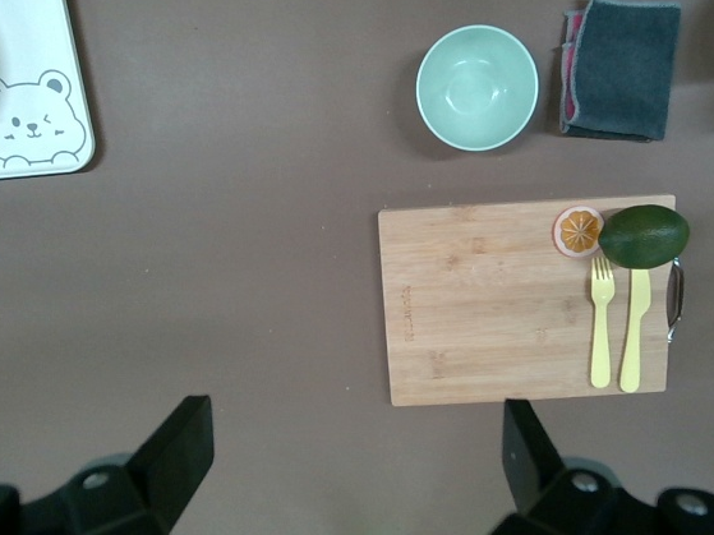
Relative to the claw's center line in the wrist camera, how far up or down is the green bowl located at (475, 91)? Answer in centimeters. Leave out the unit. Use signs: + is up. -> +16.5
How much approach distance remains between the fingertips and the green bowl? Answer in centimeters. Leave out the unit. -> 38.0
Is the gripper going to be short of the cutting board located at (489, 310) even after moving 80 cm in the direction it points? True or false? -> false
How far do the fingertips need to slide left or right to match up with the cutting board located at (489, 310)? Answer in centimeters. Leave out the unit. Use signs: + is right. -> +12.4
left or right of the gripper, the green bowl? -> right
